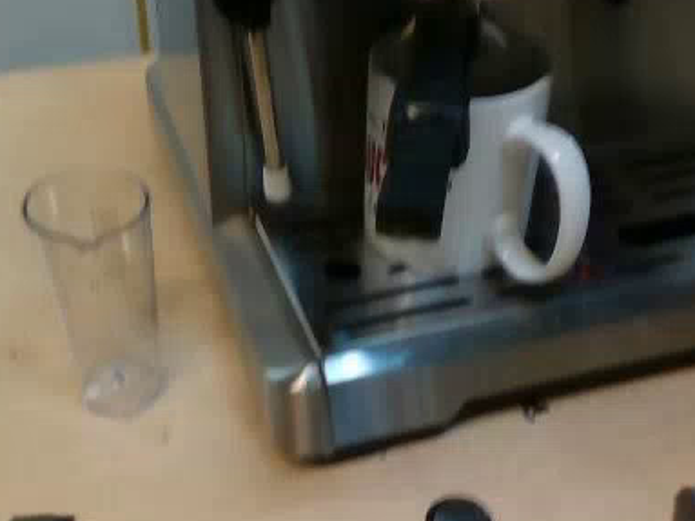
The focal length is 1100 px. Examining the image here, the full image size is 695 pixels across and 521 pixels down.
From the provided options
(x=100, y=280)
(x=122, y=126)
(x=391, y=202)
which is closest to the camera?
(x=391, y=202)

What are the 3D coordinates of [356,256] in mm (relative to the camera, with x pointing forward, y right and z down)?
(521, 4, -2)

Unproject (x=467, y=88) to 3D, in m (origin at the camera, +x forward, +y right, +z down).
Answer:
(0.372, 0.040, -0.057)

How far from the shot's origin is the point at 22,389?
52.3 cm

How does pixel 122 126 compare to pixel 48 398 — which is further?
pixel 122 126

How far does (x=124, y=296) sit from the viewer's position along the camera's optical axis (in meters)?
0.467

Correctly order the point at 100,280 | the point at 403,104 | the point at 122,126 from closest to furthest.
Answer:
the point at 403,104
the point at 100,280
the point at 122,126

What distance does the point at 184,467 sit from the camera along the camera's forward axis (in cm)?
48.7

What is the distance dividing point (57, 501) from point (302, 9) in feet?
0.776

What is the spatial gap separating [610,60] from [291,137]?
17.1cm

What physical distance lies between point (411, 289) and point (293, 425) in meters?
0.085

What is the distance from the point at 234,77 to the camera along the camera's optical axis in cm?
50.4

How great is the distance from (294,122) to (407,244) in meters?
0.077

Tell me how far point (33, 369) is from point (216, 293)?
0.103 meters

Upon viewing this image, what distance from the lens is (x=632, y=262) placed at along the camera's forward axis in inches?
20.58

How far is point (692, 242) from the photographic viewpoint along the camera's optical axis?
1.754ft

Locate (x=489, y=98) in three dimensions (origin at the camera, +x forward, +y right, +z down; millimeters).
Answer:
(458, 58, -66)

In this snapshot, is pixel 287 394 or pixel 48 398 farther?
pixel 48 398

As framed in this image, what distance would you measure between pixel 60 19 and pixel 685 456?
87.6 cm

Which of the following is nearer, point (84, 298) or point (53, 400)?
point (84, 298)

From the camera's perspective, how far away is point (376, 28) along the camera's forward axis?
50.0cm

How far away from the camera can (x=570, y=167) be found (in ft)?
1.468

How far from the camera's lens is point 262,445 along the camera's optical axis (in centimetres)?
49.8
